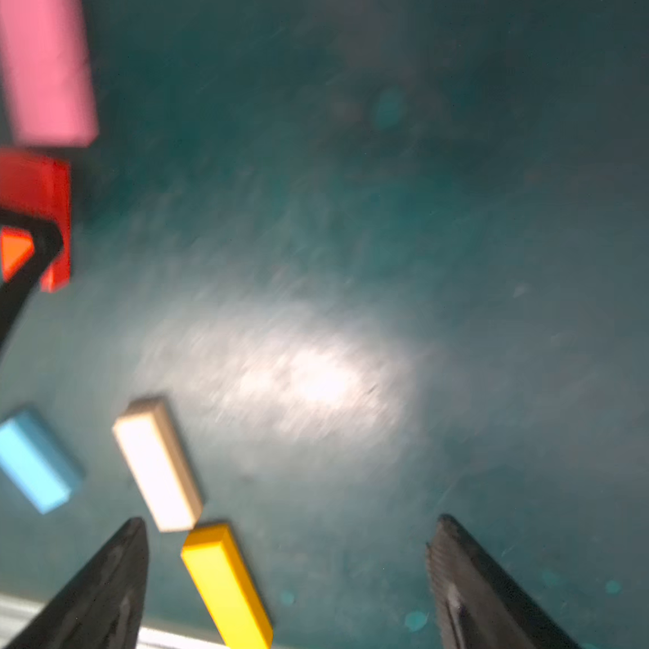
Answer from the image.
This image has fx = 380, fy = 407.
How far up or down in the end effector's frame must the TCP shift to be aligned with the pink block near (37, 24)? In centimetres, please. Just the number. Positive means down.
-12.3

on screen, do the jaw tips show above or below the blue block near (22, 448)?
Below

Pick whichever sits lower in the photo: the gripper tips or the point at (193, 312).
The gripper tips

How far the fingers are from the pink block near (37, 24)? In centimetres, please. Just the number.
20.7

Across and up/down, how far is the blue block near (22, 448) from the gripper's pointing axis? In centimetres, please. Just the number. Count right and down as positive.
-16.4, 8.4

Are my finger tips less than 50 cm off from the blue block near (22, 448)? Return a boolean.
True

